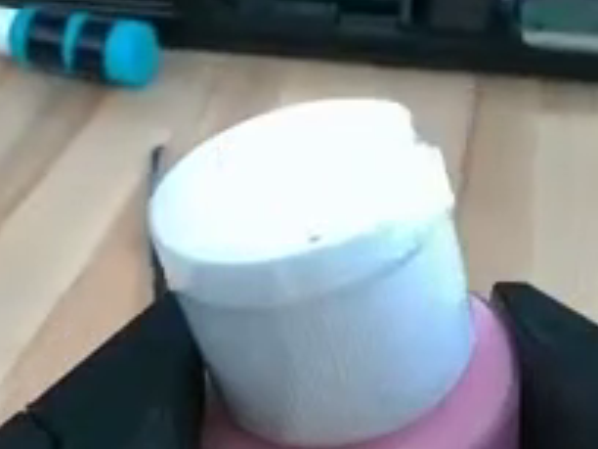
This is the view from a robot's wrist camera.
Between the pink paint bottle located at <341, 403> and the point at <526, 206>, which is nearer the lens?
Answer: The nearer one is the pink paint bottle located at <341, 403>.
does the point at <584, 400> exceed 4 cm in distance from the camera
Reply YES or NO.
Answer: YES
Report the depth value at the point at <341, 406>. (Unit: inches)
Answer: It's roughly 3.2 in from the lens.
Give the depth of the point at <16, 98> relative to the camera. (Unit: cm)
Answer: Maybe 50.0 cm.
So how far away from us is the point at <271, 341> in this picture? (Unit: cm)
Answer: The camera is 8.0 cm from the point at <271, 341>.
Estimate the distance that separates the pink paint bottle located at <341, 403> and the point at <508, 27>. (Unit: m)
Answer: About 0.454 m apart.
